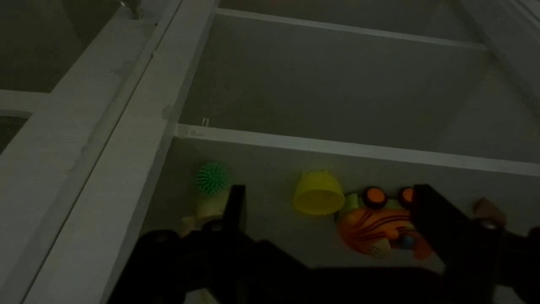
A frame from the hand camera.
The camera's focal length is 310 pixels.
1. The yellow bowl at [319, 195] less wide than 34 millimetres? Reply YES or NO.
NO
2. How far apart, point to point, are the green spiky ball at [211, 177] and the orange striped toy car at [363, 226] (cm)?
My estimate is 18.6 centimetres.
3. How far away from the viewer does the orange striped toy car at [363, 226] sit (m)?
It's 0.367 metres away.
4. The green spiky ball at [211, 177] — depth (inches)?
That's 13.7 inches.
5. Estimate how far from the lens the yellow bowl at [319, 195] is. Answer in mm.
Estimated at 348 millimetres.
